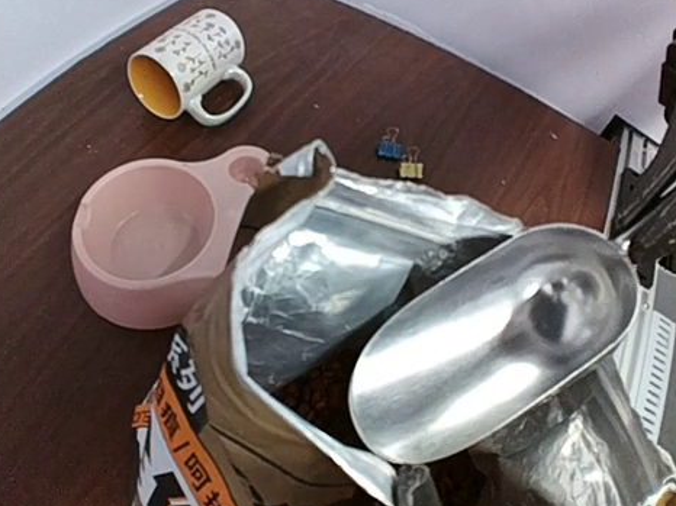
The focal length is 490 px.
Q: Would you say the patterned mug seen at (187,63) sits under 7.9 inches away from the camera? Yes or no?
A: No.
Q: Would you say the spot at pixel (636,251) sits under 10 inches away from the camera? Yes or no?
A: Yes.
Q: Would you say the spot at pixel (507,61) sits under 48 inches away from the camera? Yes or no?
A: Yes.
Q: Would you say the spot at pixel (625,454) sits under 10 inches away from the camera? Yes or no?
A: Yes.
